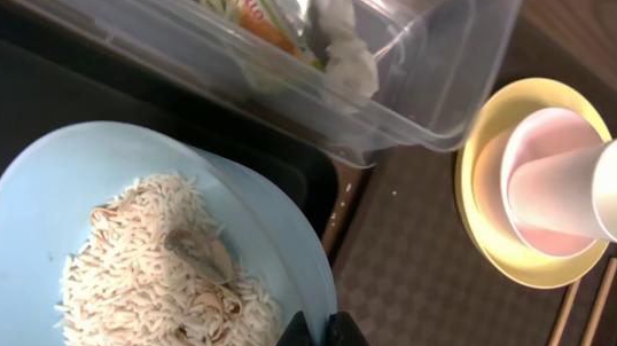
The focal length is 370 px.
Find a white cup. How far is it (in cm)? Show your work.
Pixel: (588, 191)
Edges: (587, 147), (587, 236)
Size in pixels = 236 - 147 = 89 px
True size ≈ 6.4 cm
Depth = focal length * true size / size in pixels = 370 * 6.4 / 89 = 26.6 cm
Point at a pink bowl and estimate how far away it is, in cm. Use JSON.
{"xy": [553, 131], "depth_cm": 30.6}
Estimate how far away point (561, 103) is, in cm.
34.2
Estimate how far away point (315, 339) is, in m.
0.084
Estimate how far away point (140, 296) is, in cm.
14.0
